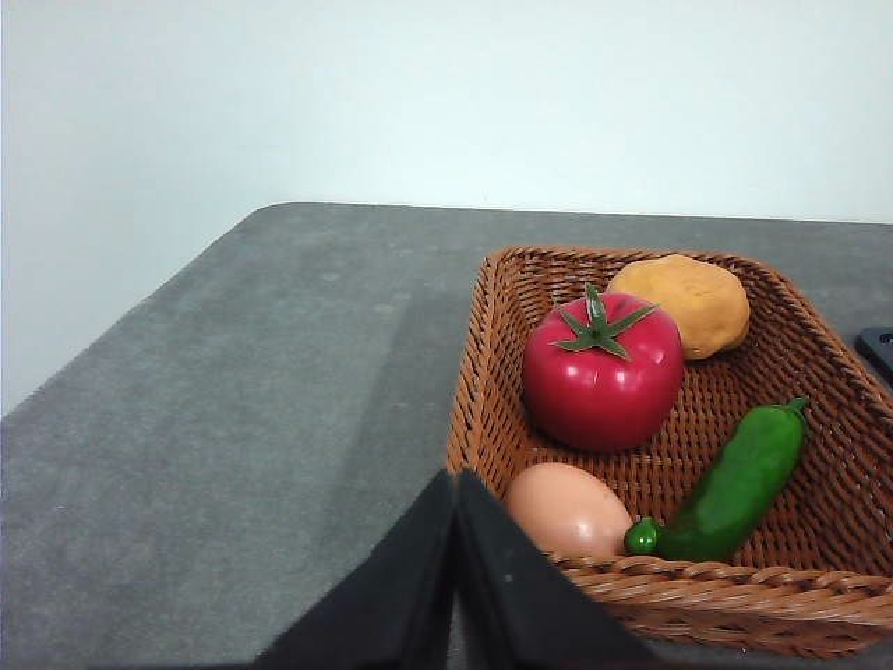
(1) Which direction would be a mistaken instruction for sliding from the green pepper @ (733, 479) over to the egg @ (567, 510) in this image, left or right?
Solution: right
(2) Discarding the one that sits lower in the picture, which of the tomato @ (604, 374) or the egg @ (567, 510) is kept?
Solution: the tomato
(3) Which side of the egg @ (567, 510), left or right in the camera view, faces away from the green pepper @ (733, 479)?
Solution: left
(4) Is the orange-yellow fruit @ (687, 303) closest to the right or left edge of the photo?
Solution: right
